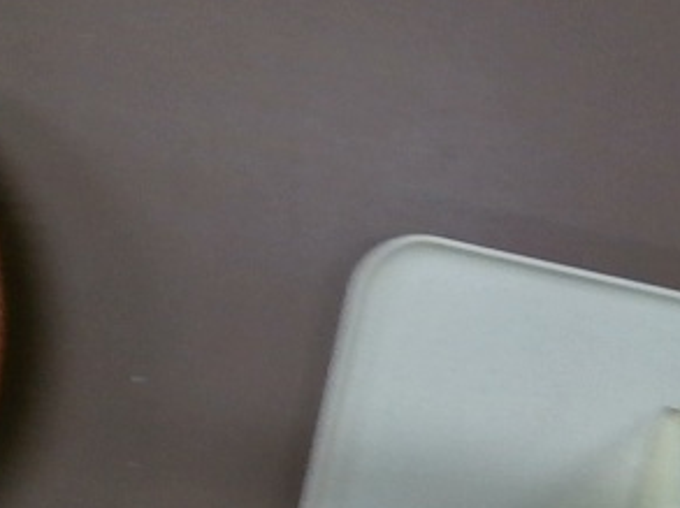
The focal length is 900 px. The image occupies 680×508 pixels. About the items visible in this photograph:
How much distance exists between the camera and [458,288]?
16.85 inches

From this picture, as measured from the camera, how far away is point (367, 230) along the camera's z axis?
43.6cm

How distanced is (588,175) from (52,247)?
26.3 centimetres

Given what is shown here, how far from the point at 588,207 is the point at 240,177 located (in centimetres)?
16.8

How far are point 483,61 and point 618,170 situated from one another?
82 millimetres

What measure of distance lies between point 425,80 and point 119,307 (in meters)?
0.186

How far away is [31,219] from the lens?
45.5 cm

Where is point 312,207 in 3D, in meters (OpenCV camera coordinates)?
(-0.013, -0.022, 0.440)

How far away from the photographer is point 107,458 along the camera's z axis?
445mm

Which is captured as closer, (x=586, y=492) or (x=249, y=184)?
(x=586, y=492)

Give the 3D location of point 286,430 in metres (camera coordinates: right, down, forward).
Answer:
(-0.026, 0.086, 0.436)

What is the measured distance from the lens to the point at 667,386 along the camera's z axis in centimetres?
41.4

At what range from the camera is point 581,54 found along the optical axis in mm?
428

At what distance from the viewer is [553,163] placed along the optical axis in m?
0.427

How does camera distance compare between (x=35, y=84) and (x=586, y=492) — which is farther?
(x=35, y=84)

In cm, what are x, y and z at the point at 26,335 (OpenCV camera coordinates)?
(-15.5, 4.1, 45.2)

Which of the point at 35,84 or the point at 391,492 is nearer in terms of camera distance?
the point at 391,492

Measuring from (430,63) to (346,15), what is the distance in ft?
0.153

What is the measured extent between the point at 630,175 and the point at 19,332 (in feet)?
1.007

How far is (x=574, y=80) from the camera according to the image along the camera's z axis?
0.428 metres

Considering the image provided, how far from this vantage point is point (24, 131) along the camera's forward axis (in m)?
0.457
